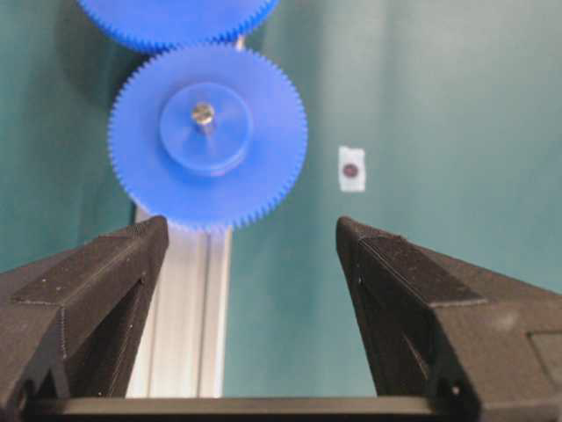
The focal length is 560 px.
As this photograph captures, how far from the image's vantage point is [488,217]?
15.20 inches

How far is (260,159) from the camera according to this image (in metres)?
0.339

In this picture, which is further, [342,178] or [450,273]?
[342,178]

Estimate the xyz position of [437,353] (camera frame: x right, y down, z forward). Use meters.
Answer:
(0.029, 0.025, 0.097)

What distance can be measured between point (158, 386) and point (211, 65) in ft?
0.665

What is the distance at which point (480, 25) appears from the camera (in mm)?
432

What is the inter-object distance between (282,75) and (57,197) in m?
0.177

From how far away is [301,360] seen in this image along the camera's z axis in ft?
1.166

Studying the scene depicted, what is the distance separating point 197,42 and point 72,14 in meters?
0.135

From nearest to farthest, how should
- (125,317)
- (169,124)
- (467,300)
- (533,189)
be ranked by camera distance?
(467,300)
(125,317)
(169,124)
(533,189)

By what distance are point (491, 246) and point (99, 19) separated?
302mm

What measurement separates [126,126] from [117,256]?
233mm

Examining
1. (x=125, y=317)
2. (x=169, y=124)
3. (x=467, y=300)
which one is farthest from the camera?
(x=169, y=124)

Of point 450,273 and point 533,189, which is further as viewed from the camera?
point 533,189

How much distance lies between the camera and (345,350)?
14.09 inches

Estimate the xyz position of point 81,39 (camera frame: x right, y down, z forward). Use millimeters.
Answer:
(-145, -128, 425)

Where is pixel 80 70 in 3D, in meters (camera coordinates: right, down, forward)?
(-0.143, -0.102, 0.417)

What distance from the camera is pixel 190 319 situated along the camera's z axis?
35.8 cm

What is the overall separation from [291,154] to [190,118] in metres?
0.065

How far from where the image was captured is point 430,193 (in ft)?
1.282

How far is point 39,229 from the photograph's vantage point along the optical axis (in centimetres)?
38.0

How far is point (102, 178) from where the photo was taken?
0.392 m

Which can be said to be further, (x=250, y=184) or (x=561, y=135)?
(x=561, y=135)
